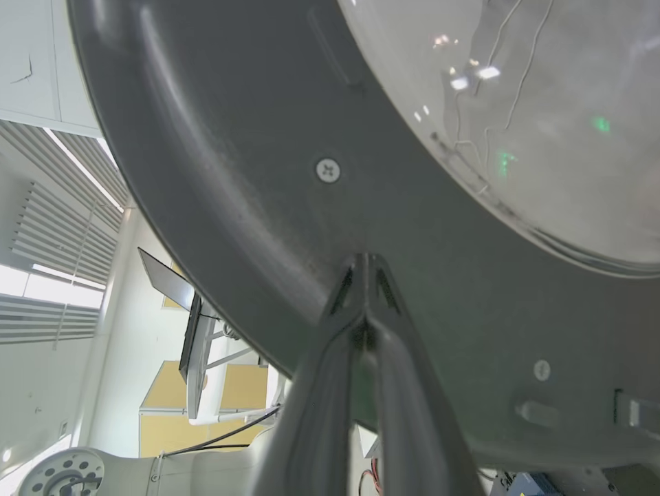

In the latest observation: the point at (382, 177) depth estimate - 5.1 inches.
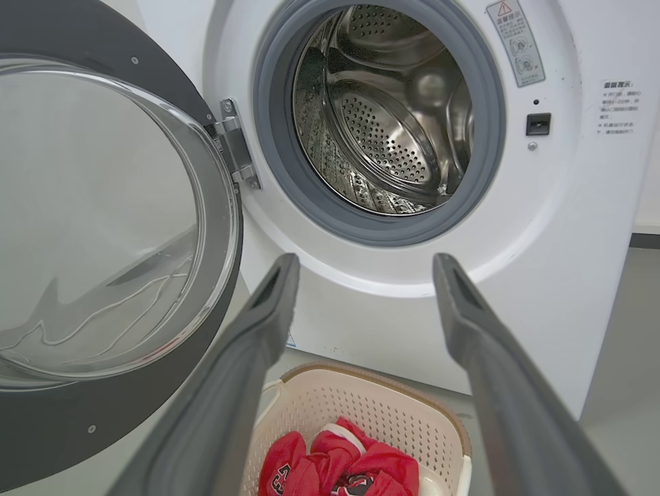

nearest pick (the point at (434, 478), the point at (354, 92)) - The point at (434, 478).
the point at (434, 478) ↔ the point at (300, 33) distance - 25.6 inches.
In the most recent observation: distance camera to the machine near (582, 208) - 13.1 inches.
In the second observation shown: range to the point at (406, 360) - 23.8 inches.
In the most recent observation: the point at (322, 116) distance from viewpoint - 32.7 inches.
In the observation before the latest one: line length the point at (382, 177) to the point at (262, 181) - 1.8 inches.
